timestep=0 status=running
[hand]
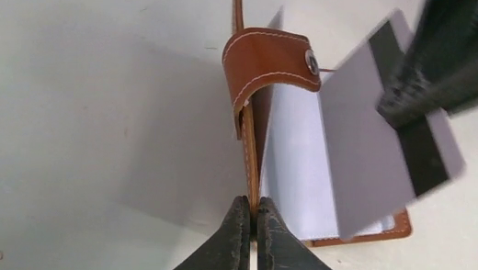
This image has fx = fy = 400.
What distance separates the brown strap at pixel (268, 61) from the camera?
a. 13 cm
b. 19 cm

a.

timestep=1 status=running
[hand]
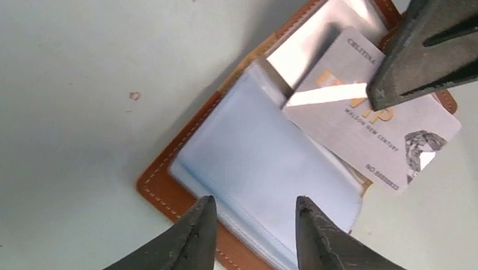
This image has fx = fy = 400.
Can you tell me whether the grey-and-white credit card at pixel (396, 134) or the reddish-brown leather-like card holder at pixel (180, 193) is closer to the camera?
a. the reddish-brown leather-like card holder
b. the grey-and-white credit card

a.

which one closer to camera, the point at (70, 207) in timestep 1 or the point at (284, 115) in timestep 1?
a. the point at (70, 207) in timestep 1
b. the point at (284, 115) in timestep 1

a.

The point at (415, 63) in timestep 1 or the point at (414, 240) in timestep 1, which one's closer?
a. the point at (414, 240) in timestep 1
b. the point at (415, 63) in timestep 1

b.

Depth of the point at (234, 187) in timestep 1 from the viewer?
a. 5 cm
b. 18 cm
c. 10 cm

b.

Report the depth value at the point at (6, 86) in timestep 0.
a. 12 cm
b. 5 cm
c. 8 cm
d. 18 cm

d.

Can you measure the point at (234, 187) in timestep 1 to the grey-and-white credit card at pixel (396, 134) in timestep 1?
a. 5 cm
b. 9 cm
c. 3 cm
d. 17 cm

b.

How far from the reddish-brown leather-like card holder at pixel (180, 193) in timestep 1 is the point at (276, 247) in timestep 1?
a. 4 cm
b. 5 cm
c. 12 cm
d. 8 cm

b.

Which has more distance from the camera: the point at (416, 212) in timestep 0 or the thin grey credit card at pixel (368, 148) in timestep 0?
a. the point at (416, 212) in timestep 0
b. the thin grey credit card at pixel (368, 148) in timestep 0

a.

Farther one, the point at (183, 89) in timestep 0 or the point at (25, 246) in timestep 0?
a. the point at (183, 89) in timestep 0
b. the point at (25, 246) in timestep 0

a.

